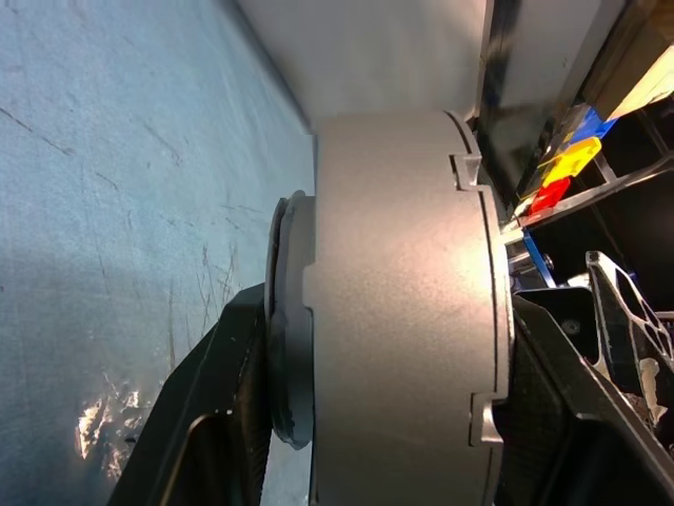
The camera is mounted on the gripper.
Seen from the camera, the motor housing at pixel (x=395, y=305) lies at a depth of 6.7 cm.
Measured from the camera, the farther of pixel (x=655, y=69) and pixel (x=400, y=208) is pixel (x=655, y=69).
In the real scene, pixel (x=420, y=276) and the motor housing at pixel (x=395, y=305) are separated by 0.6 cm, point to point.
